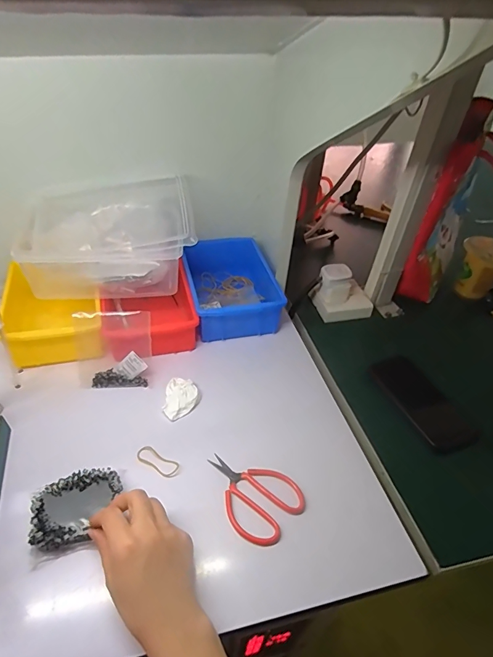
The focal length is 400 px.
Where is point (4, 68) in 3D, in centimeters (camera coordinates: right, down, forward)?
(-30.2, -31.9, 52.4)

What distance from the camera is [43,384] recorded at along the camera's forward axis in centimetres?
54.2

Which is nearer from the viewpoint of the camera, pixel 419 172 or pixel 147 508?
pixel 147 508

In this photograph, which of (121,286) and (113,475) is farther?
(121,286)

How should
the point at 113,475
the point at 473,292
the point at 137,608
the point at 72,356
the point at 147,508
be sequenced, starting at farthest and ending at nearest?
1. the point at 473,292
2. the point at 72,356
3. the point at 113,475
4. the point at 147,508
5. the point at 137,608

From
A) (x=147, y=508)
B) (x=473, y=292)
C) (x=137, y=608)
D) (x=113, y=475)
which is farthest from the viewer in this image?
(x=473, y=292)

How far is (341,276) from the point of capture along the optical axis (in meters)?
0.70

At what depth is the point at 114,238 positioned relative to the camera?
2.047 feet

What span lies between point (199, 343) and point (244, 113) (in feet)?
1.15

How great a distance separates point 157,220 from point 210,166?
13.6cm

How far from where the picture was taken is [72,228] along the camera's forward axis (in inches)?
23.67

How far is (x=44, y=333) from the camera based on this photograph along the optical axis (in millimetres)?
515

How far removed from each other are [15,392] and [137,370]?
0.552ft

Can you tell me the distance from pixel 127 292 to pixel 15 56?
0.997 ft

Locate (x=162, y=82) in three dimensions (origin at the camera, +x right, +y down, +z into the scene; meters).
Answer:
(-0.118, -0.335, 0.591)

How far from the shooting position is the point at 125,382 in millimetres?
537

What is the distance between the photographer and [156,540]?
327 millimetres

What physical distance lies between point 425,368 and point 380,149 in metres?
0.74

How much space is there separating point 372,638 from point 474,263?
0.96 m

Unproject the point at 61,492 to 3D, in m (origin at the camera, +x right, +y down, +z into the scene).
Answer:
(-0.196, 0.174, 0.402)

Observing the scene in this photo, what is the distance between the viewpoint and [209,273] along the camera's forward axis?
0.74 m

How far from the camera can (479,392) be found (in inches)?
37.69

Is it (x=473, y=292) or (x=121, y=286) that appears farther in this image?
(x=473, y=292)
